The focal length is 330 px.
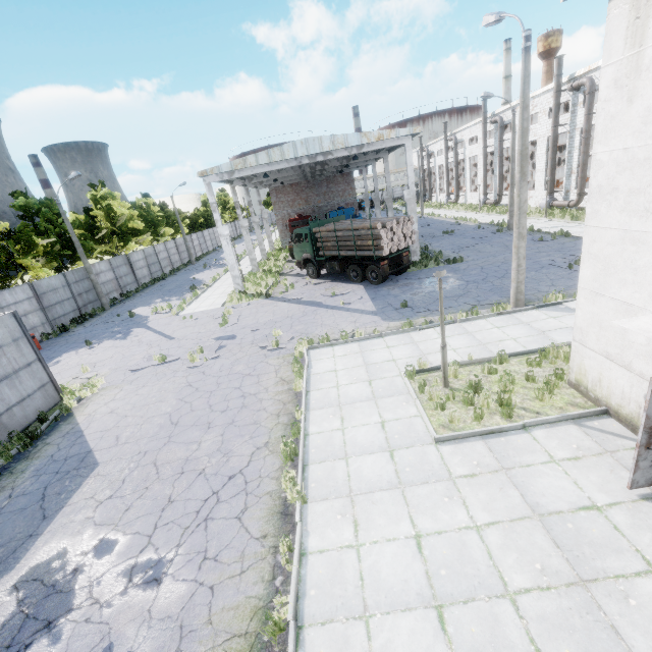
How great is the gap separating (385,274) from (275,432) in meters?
12.9

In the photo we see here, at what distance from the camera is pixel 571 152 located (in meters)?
30.6

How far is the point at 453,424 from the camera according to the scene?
7.73 metres

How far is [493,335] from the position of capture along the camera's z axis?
11.3m

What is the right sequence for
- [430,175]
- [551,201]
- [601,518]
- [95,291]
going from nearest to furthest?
[601,518], [95,291], [551,201], [430,175]

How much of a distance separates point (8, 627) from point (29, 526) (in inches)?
94.5

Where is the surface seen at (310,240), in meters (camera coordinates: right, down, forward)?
(-1.09, -5.87, 22.48)

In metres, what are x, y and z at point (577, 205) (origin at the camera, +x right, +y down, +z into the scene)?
(22.87, -10.99, 29.69)

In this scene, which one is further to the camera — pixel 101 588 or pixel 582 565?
pixel 101 588

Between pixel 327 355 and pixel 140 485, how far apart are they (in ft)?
22.7

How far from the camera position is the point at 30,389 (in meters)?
11.6

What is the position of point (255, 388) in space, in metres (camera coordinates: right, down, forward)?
(-2.38, 2.11, 10.95)

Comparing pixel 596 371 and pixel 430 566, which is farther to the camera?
pixel 596 371

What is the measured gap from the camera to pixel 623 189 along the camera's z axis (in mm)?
5836

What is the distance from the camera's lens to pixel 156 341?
57.0 ft

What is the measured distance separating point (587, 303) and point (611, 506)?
160 inches

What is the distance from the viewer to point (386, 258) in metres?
19.1

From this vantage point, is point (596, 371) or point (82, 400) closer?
point (596, 371)

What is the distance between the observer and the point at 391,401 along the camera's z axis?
8953 mm

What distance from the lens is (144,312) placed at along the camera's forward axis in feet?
79.4

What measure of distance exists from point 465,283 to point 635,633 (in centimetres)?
1473

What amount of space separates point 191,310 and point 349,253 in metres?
11.4

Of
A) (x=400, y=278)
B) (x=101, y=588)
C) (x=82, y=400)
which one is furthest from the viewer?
(x=400, y=278)
